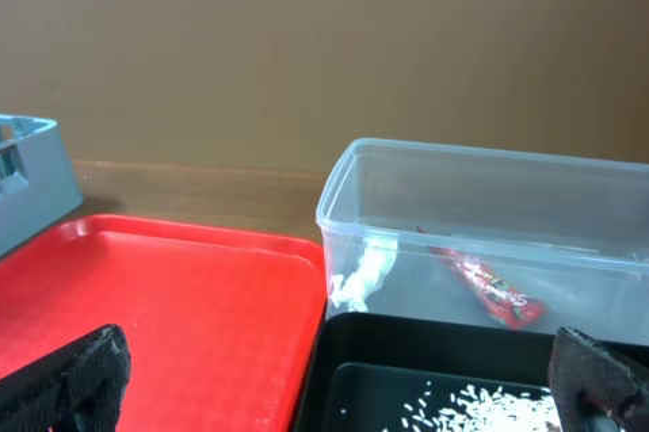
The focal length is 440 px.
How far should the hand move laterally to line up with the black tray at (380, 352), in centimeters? 2.9 cm right
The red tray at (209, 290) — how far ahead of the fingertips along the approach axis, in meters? about 0.246 m
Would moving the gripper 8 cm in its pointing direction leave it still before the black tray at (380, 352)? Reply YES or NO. YES
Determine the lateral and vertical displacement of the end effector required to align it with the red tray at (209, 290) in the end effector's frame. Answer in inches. 4.6 in left / 6.9 in down
